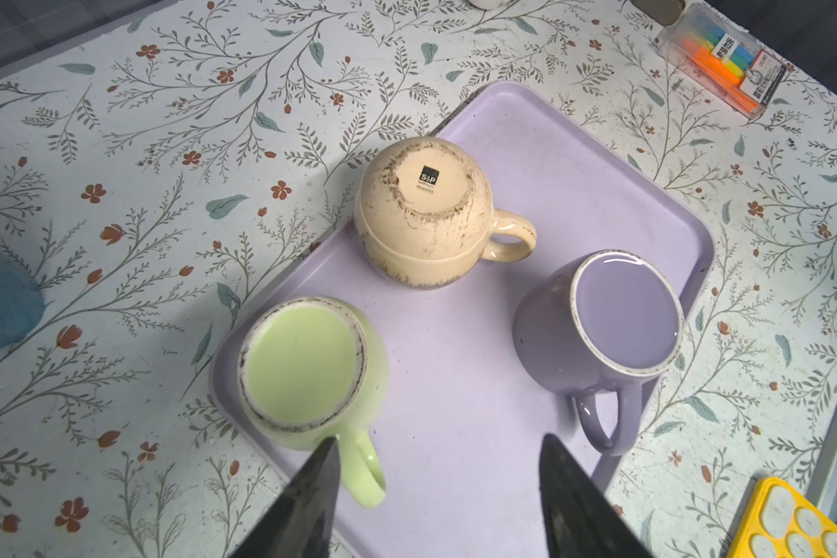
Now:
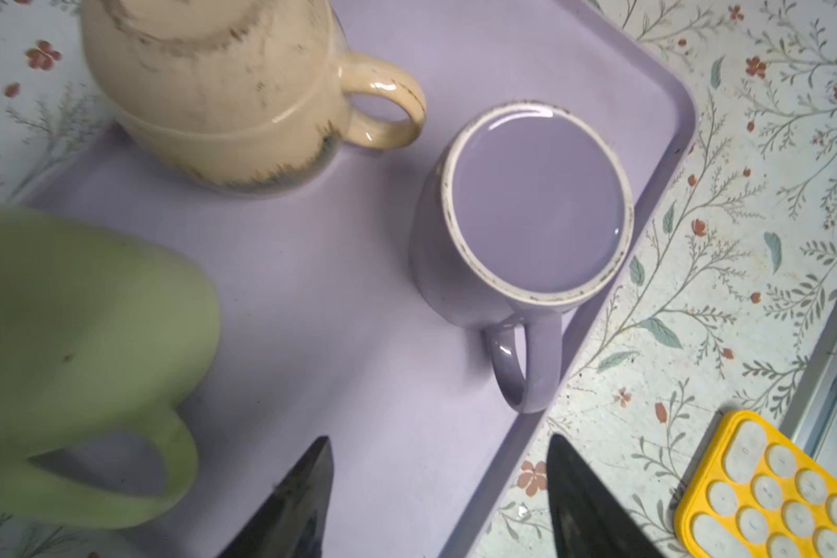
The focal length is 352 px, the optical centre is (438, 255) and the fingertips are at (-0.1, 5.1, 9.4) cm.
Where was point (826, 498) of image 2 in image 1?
out of view
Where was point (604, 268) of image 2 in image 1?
[669, 355]
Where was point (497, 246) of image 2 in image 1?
[603, 337]
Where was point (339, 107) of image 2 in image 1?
[486, 240]
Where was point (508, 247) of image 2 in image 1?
[609, 338]
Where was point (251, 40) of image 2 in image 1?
[464, 213]
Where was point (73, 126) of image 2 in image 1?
[297, 236]
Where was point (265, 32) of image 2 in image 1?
[470, 208]
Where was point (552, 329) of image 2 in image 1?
[635, 393]
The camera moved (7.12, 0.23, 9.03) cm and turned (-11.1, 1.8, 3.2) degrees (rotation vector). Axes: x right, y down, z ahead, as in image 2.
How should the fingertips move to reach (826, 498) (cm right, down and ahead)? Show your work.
Match in image 1: out of view, so can't triangulate
Estimated depth: about 20.2 cm
Right of the camera: about 22.4 cm
Down from the camera: about 13.1 cm
From the fingertips = (right, down, depth) - fingertips = (22.4, 13.1, 20.2) - (-0.1, 5.1, 9.4) = (22.5, 8.0, 10.8) cm
Would the fingertips close on that exact spot? no
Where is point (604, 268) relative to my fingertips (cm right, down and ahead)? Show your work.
Match in image 1: (669, 355)
Lens distortion: small
With the camera's turn undone = (669, 355) rotated by (11.1, -1.8, -3.2) degrees = (650, 271)
Disparity in x = 650 - 604 = 46 px
Pixels from centre = 650 - 438 = 212 px
Depth = (focal length * move right - pixels from centre * move ahead) / disparity = (352 * 7.12 - 212 * 9.03) / 46 = (2506.24 - 1914.36) / 46 = 591.88 / 46 = 12.9 cm
Right of the camera = (x - centre x) * depth / focal length = (604 - 438) * 12.9 / 352 = 6.1 cm
Down from the camera = (y - centre y) * depth / focal length = (268 - 255) * 12.9 / 352 = 0.5 cm
From the fingertips = (right, down, depth) - fingertips = (6.1, 0.5, 12.9) - (-0.1, 5.1, 9.4) = (6.2, -4.6, 3.5) cm
Would the fingertips close on that exact spot? no
